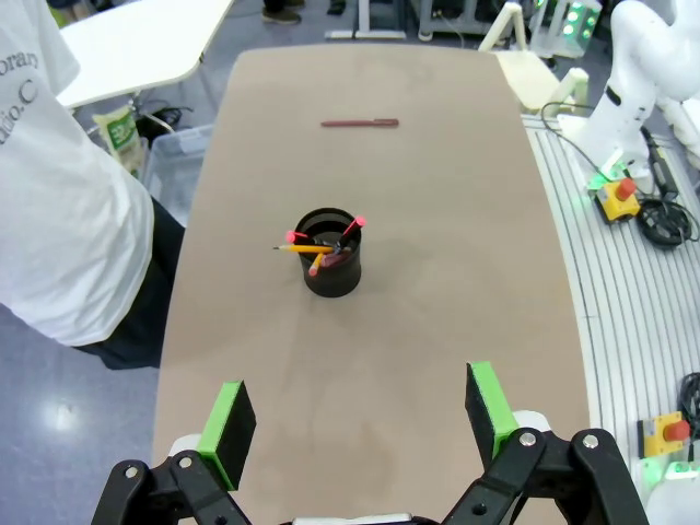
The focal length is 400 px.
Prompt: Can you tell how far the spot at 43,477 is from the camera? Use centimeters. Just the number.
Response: 119.7

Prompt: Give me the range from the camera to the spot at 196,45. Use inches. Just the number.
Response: 33.2

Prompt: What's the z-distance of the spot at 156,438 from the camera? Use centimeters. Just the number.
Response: 46.8

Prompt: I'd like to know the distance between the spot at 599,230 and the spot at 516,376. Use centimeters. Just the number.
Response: 46.5

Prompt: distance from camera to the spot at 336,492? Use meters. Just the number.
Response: 0.440

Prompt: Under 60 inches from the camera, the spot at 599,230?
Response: Yes

